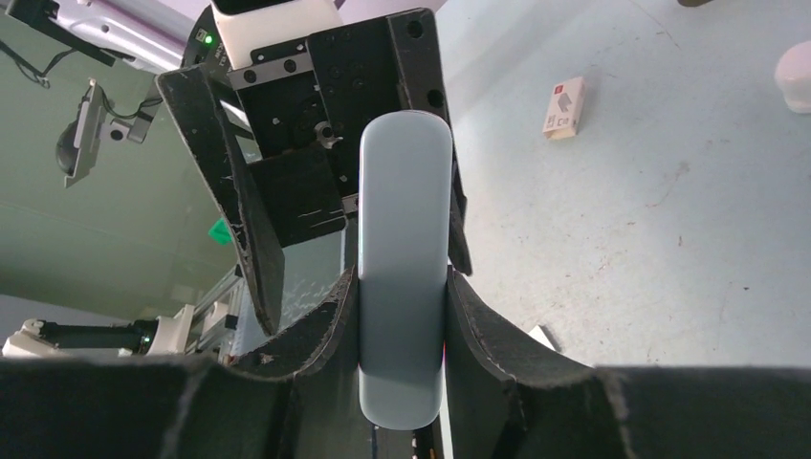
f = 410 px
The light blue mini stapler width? 27 millimeters.
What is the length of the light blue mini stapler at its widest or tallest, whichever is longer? 101 millimeters.
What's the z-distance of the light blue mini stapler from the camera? 126 millimeters.
